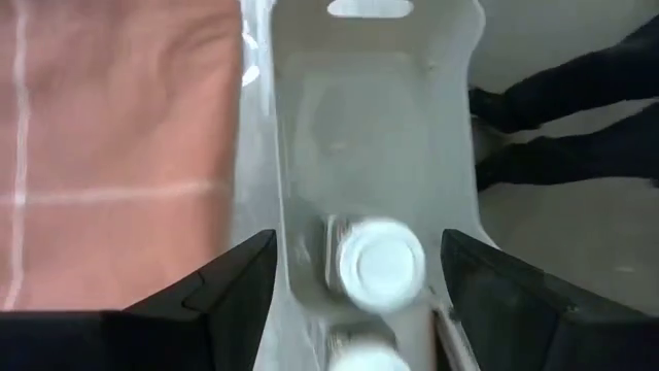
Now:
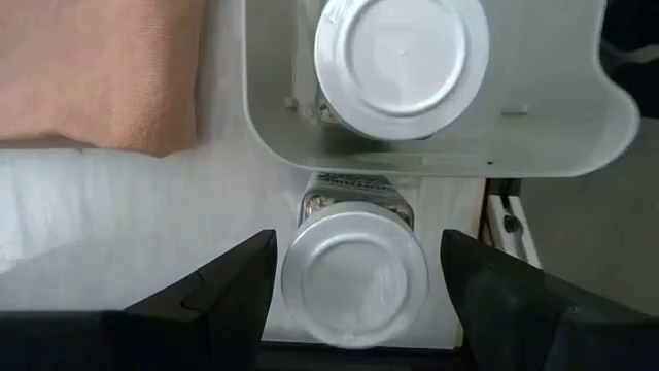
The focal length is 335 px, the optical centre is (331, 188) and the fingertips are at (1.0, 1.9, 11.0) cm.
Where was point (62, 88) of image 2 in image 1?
[122, 271]
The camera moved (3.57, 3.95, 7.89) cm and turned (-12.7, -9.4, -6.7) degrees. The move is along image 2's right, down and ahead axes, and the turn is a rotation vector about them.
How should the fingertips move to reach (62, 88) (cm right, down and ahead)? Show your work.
Same point in image 1: (122, 271)
Lens distortion: small
With the camera's turn undone = (122, 271) rotated by (12.7, 9.4, 6.7) degrees = (192, 172)
Disparity in x = 192 - 62 = 130 px
Pixels from centre = 192 - 331 = -139 px
Depth = (focal length × move right - pixels from centre × move ahead) / disparity = (335 × 3.57 - (-139) × 7.89) / 130 = (1195.95 - (-1096.71)) / 130 = 2292.66 / 130 = 17.6 cm
Right of the camera ≈ -14.4 cm
Down from the camera ≈ -5.4 cm
From the fingertips = (right, down, depth) - fingertips = (-14.4, -5.4, 17.6) - (1.0, 1.9, 11.0) = (-15.4, -7.3, 6.6) cm
Would closing now pinch that exact spot? no
